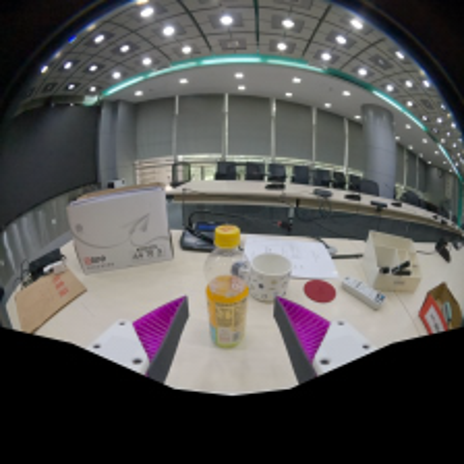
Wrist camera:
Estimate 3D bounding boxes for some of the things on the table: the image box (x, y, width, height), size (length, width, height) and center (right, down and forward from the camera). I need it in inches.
1. orange juice bottle: [205, 226, 44, 122]; [2.2, 1.2, 8.3]; [-0.3, 4.0, 9.4] in

